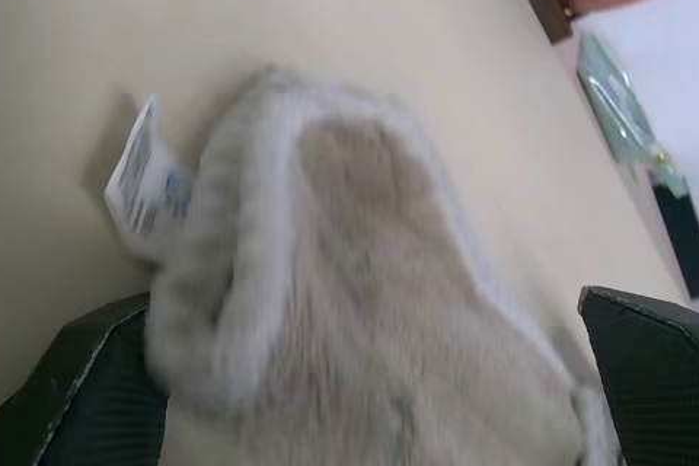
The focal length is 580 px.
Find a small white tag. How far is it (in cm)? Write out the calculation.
Pixel: (143, 178)
Endpoints: (117, 163), (189, 195)
Span in the image = sqrt((189 - 117)^2 + (195 - 163)^2) = 79 px
True span: about 1.2 cm
Depth = focal length * true span / span in the image = 580 * 1.2 / 79 = 8.8 cm
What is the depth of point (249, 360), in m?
0.08
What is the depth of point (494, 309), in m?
0.16
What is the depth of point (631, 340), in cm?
8.6
